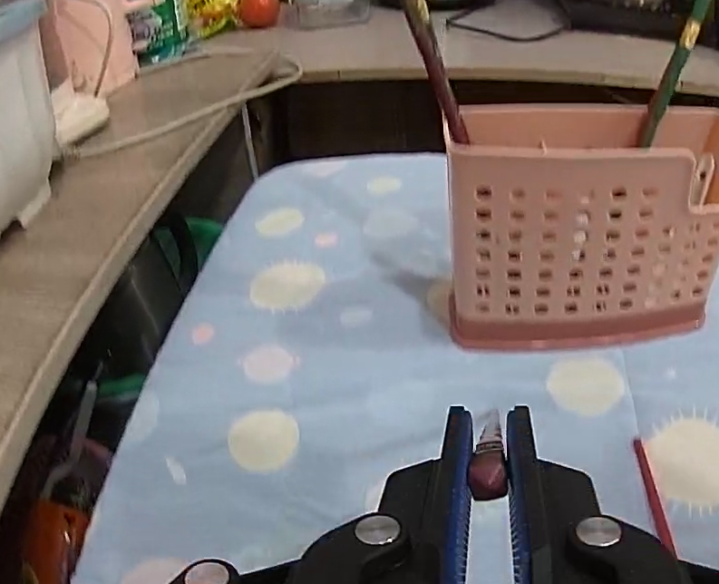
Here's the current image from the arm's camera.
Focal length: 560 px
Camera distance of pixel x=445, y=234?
469 mm
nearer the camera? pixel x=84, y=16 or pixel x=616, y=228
Pixel x=616, y=228
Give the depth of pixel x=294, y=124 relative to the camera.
902 mm
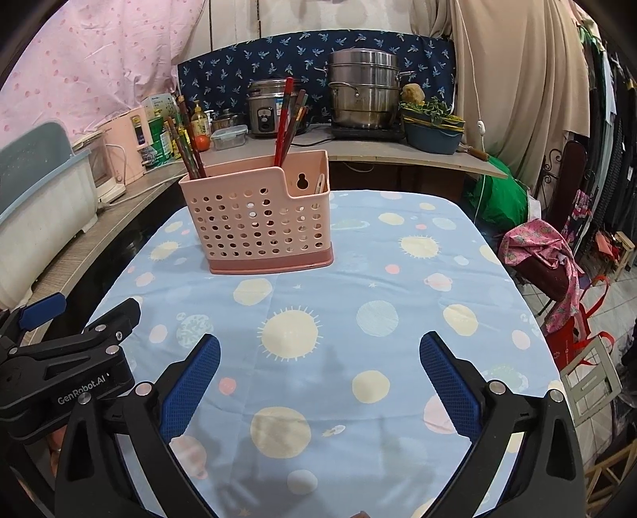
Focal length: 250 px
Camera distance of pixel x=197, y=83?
931 mm
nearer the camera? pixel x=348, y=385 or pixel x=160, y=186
Pixel x=348, y=385
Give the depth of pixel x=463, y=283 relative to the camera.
298 mm
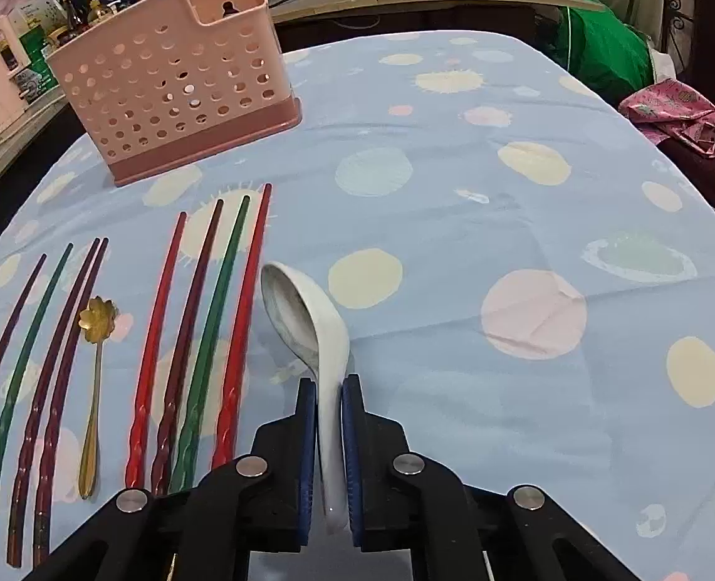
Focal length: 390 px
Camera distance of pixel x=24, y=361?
186 mm
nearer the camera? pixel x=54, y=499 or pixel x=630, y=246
Pixel x=54, y=499
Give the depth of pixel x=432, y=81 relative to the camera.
316 mm
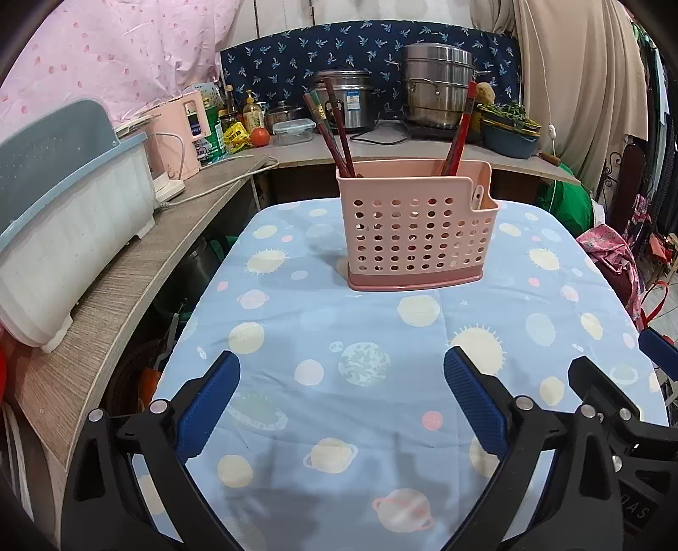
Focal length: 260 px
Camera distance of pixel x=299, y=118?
983 mm
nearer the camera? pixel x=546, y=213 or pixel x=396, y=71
Pixel x=546, y=213
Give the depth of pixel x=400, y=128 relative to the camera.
942 mm
